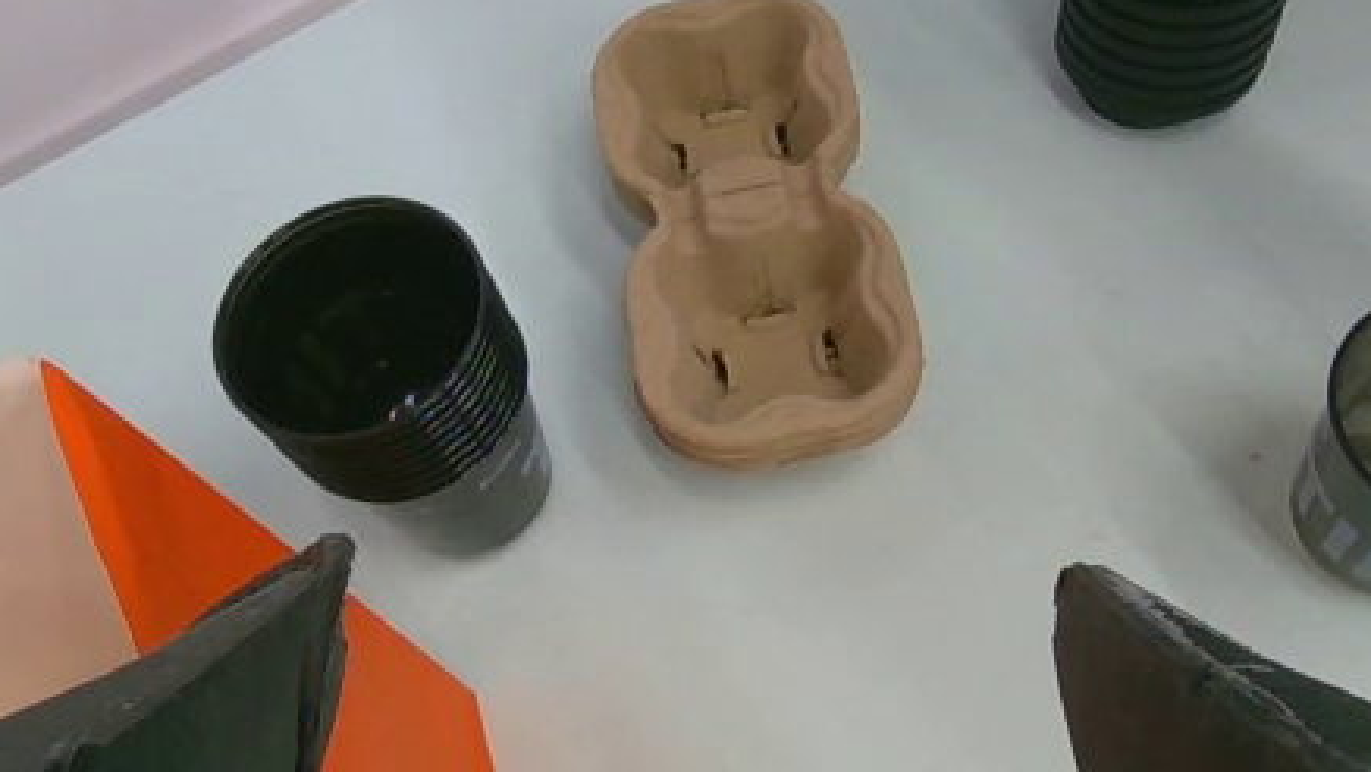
The true width of the smooth black cup at pixel column 371, row 353 is 81 millimetres.
End to end, the smooth black cup at pixel column 371, row 353 spans about 139 millimetres.
Seen from the camera, the smooth black cup at pixel column 371, row 353 lies at a depth of 439 millimetres.
